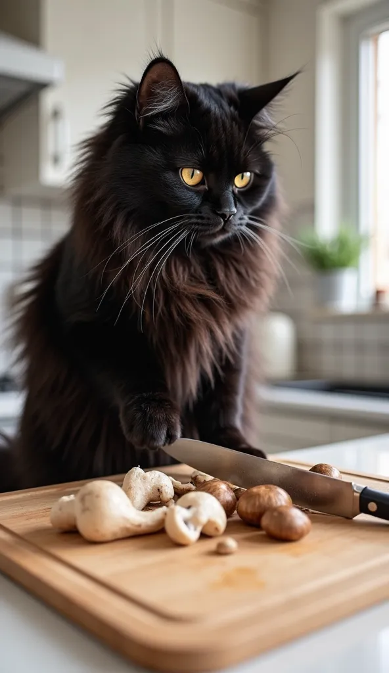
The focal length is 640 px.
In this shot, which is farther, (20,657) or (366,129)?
(366,129)

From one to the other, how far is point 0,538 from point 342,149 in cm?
262

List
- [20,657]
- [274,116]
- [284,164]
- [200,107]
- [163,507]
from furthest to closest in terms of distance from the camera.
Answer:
[284,164] > [274,116] > [200,107] > [163,507] > [20,657]

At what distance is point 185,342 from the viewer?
3.49 ft

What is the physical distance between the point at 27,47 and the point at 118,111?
54.3 inches

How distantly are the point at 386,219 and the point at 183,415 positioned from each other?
1.98 m

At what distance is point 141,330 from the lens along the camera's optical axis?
101 centimetres

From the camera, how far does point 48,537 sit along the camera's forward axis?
26.3 inches

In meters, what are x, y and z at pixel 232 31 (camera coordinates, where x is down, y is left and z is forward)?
(-1.41, -0.17, 2.96)

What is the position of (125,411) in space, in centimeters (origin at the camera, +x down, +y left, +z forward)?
(11, 10, 93)

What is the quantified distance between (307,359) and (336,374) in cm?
20

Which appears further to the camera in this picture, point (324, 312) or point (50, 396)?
point (324, 312)

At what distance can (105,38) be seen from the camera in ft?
8.53

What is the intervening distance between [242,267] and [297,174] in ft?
6.29

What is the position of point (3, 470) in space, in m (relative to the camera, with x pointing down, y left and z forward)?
(0.28, 0.39, 1.33)

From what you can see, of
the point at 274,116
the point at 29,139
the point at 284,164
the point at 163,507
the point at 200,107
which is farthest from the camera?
the point at 284,164

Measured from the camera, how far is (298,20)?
291cm

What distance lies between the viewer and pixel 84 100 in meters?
2.59

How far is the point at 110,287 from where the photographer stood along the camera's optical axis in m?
1.02

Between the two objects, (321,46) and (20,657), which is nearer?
(20,657)

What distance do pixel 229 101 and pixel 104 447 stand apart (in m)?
0.62

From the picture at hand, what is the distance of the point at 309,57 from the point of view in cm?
287

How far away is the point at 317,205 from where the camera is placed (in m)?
2.84
